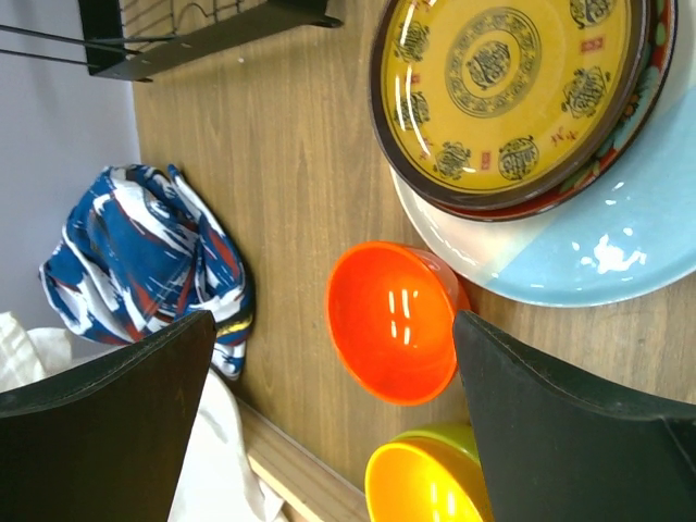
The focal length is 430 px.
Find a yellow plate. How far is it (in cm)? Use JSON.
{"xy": [496, 97], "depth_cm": 23.1}
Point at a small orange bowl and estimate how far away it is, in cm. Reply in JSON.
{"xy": [395, 296], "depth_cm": 30.7}
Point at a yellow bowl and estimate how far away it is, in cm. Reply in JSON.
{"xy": [419, 479], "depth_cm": 29.5}
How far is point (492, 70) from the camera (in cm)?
23.0
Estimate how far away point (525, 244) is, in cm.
24.8
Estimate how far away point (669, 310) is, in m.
0.22
